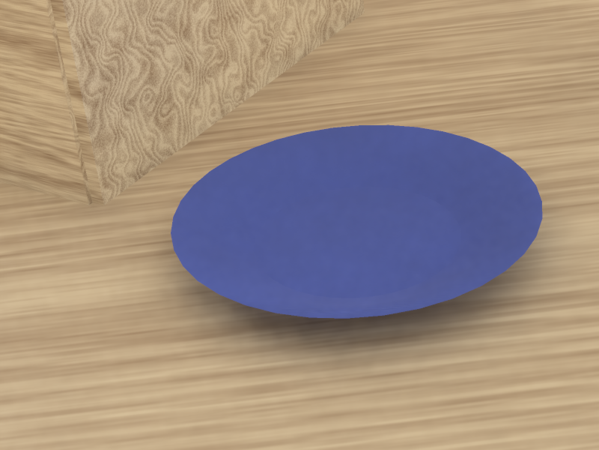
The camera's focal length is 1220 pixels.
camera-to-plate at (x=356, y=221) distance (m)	0.674
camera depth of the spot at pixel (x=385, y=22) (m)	0.927
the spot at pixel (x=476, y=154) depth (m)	0.695
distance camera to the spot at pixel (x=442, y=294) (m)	0.581
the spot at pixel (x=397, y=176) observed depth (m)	0.707
